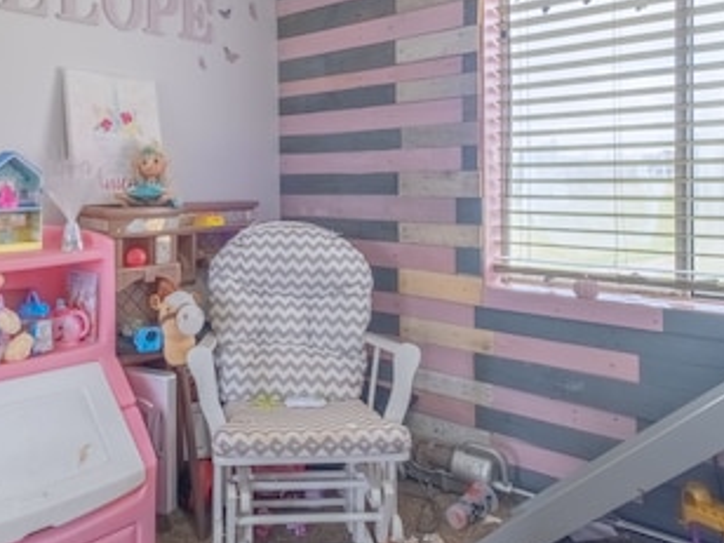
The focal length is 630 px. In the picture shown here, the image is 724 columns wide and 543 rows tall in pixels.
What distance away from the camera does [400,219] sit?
2.92m

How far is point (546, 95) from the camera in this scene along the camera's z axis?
101 inches

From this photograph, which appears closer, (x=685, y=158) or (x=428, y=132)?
(x=685, y=158)

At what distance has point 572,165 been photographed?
257 centimetres

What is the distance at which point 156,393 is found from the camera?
2341mm

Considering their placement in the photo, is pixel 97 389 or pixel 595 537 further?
pixel 595 537

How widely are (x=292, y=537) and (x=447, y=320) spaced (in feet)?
3.48

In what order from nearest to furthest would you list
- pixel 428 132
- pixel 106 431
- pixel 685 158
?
pixel 106 431 < pixel 685 158 < pixel 428 132

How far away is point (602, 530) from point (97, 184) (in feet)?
7.33

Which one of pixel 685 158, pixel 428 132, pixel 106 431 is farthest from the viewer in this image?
pixel 428 132

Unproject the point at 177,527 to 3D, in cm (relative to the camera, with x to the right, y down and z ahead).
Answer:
(-71, 94, 241)

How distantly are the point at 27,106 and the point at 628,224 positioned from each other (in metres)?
2.25

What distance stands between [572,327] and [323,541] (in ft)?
3.93

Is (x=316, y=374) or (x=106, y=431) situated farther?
(x=316, y=374)

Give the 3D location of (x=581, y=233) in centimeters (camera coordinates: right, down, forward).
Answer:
(81, -16, 260)

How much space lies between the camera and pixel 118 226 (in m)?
2.24

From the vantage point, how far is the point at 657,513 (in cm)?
251

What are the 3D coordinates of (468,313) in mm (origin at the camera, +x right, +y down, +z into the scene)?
(414, 158, 2792)

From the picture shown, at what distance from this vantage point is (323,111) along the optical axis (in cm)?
308

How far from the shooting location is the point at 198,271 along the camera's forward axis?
2.77 m

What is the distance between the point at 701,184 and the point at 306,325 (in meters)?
1.46

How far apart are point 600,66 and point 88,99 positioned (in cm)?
195

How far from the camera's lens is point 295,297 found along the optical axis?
8.46 feet
